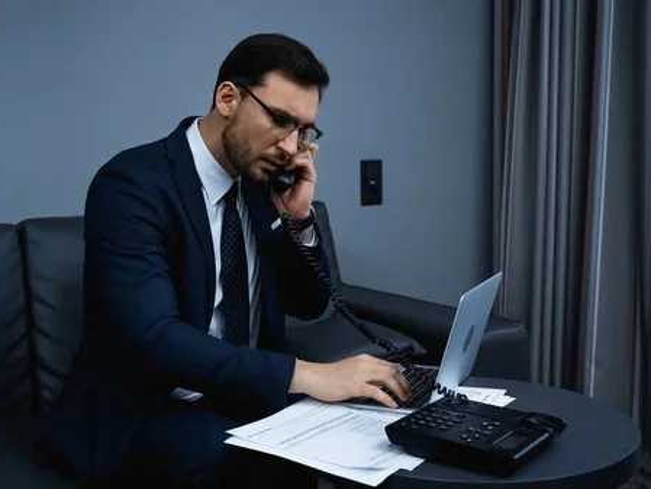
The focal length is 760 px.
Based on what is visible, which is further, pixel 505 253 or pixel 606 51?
pixel 505 253

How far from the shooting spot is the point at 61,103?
209cm

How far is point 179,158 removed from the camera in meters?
1.48

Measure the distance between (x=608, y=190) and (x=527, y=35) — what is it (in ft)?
1.96

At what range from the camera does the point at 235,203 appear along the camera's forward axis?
1.58 meters

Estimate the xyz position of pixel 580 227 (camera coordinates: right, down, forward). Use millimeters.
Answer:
(809, -55, 2435)

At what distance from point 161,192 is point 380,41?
1.42m

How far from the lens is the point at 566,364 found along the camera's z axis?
8.23 ft

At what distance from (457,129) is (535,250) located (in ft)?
1.88

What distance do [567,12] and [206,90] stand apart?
1.14m

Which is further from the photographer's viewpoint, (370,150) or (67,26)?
(370,150)

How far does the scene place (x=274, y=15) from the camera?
2402 mm

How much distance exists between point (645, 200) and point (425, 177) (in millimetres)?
795

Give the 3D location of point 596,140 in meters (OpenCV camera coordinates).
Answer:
(0.82, -0.31, 2.31)

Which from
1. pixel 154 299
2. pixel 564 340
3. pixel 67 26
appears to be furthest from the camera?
pixel 564 340

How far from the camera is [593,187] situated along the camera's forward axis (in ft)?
7.64

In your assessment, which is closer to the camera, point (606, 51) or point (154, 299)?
point (154, 299)

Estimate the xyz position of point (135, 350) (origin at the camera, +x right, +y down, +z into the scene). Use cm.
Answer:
(-33, 18, 129)

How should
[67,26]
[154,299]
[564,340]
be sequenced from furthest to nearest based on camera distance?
[564,340], [67,26], [154,299]

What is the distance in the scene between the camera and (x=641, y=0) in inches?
86.1

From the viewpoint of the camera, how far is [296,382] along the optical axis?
4.11 feet

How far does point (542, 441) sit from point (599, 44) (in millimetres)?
1557

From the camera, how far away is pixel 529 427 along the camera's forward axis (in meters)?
1.10
